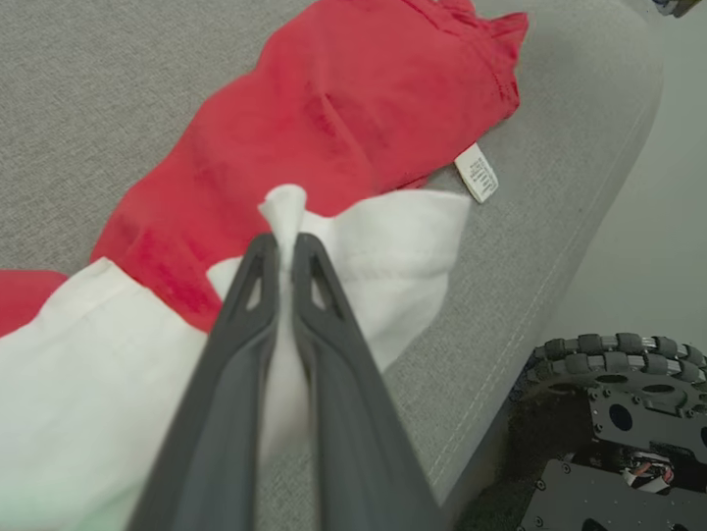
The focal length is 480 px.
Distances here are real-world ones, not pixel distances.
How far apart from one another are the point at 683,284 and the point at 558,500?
59.5 cm

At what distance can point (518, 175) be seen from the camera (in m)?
0.33

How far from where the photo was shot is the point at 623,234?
36.26 inches

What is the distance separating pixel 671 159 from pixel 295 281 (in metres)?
1.24

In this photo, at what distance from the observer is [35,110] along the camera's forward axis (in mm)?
204

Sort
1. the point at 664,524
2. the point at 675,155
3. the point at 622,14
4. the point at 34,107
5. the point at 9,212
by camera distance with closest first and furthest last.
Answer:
the point at 9,212, the point at 34,107, the point at 664,524, the point at 622,14, the point at 675,155

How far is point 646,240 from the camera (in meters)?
0.93

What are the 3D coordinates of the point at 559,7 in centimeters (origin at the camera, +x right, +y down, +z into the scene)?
(19.8, -24.9, 47.5)

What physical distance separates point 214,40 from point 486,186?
0.619ft

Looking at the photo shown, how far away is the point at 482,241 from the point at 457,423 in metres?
0.10

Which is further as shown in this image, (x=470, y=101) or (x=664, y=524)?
(x=664, y=524)

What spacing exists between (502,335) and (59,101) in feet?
0.85

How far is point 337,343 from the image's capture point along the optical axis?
7.8cm

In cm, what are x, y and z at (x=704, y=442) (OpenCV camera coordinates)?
(33.8, 17.0, 52.9)

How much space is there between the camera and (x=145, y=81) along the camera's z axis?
236 mm

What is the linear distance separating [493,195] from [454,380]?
12.3 centimetres

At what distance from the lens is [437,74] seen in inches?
11.84

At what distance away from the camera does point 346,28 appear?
297 millimetres

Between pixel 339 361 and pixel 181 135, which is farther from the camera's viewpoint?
pixel 181 135

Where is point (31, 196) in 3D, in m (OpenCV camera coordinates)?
(-0.138, -0.029, 0.185)

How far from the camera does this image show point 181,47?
0.26 metres

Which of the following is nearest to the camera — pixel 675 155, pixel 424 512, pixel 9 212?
pixel 424 512

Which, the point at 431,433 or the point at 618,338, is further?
the point at 618,338
